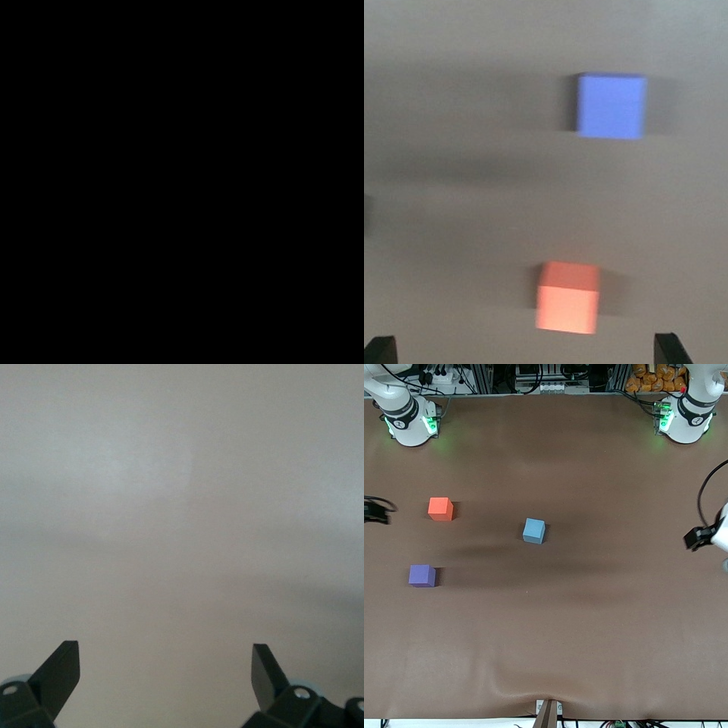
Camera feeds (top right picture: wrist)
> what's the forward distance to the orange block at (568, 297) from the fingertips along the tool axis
Depth-wise, along the approach, the orange block at (568, 297) lies in front of the fingers by 0.338 m.
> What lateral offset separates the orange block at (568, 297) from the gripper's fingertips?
The sideways correction needed to align the end effector with the orange block at (568, 297) is 0.030 m right.
